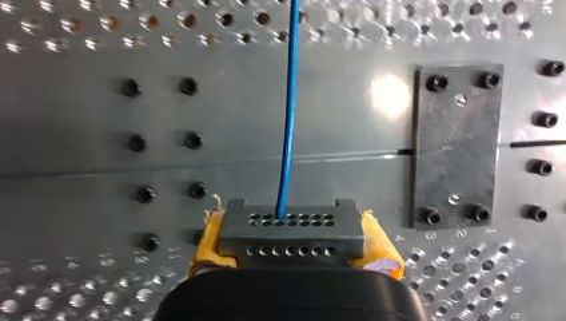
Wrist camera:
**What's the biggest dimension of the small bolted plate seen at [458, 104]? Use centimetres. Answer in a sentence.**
The length of the small bolted plate seen at [458, 104] is about 9.6 centimetres.

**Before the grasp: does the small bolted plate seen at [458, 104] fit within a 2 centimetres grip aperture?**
no

